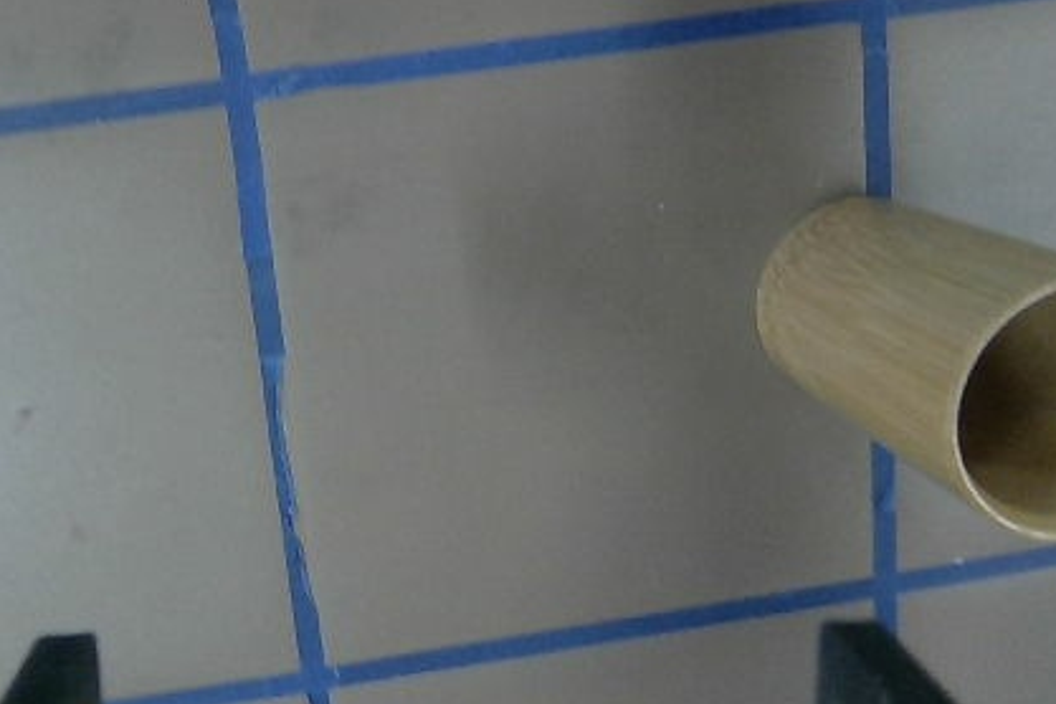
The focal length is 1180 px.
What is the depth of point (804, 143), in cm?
44.3
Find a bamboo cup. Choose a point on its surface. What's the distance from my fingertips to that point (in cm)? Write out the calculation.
Where the fingertips would meet: pixel (451, 652), depth: about 16.0 cm
Bamboo cup: pixel (885, 305), depth: about 37.2 cm
Forward = object depth - fingertip depth = 37.2 - 16.0 = 21.2 cm
Right of the fingertips: about 15.3 cm
Down from the fingertips: about -3.3 cm
Total distance = sqrt(forward^2 + right^2 + down^2) = sqrt(21.2^2 + 15.3^2 + (-3.3)^2) = 26.4 cm
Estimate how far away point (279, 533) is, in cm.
45.6
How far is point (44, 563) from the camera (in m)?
0.449
